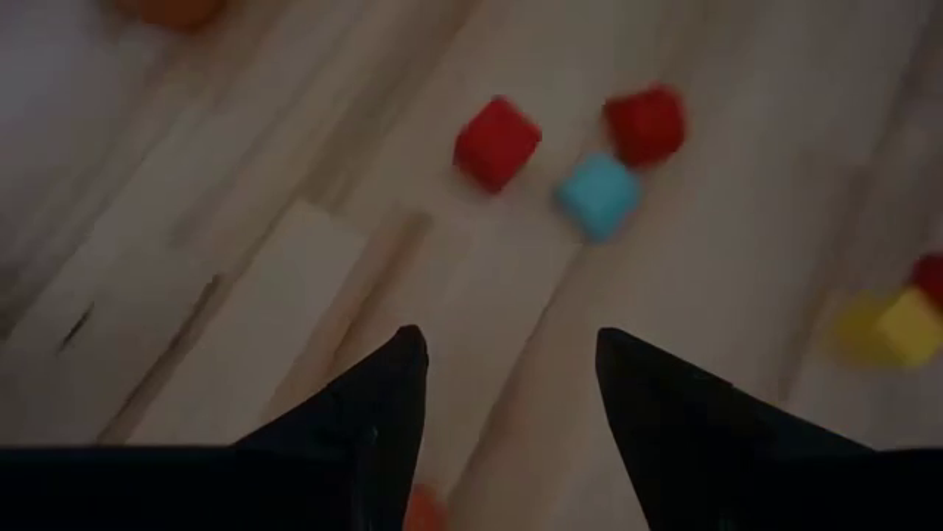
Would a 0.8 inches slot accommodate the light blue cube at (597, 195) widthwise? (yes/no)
No
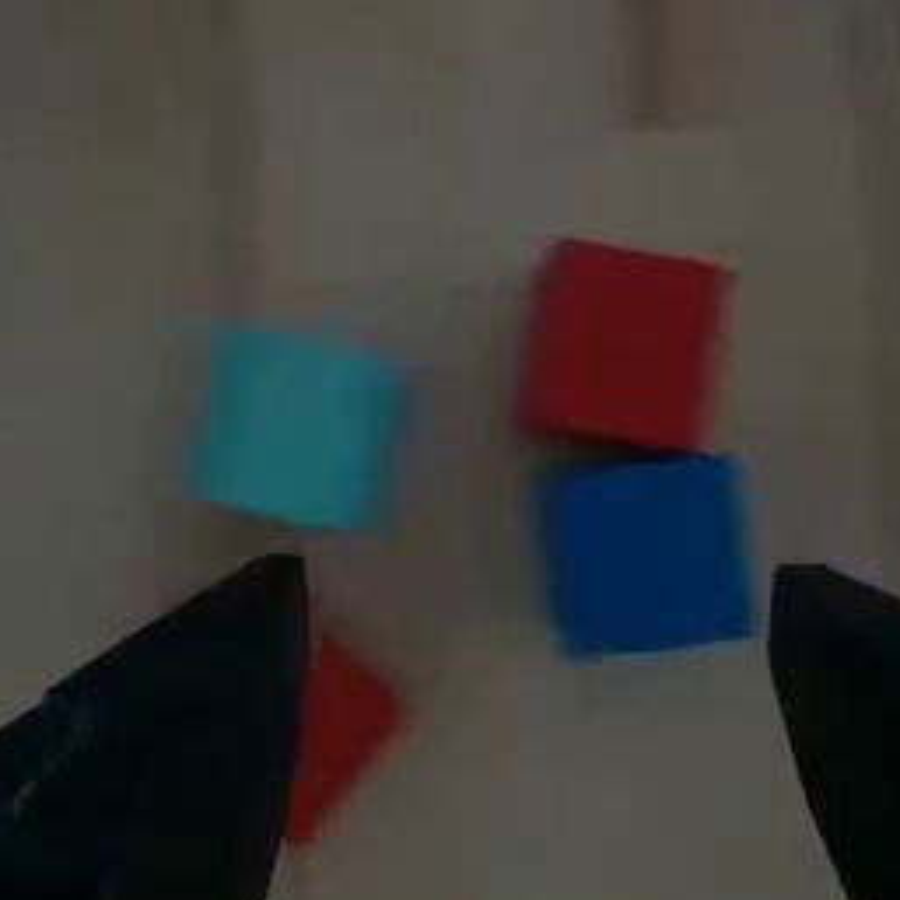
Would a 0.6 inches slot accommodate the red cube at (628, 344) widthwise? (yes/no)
No
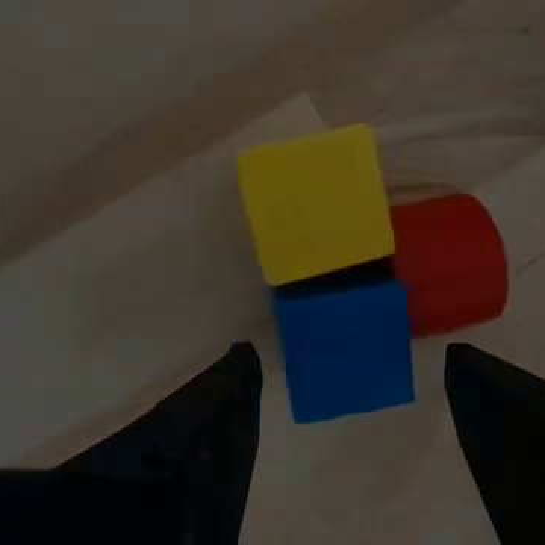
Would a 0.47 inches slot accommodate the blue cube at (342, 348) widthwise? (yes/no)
No
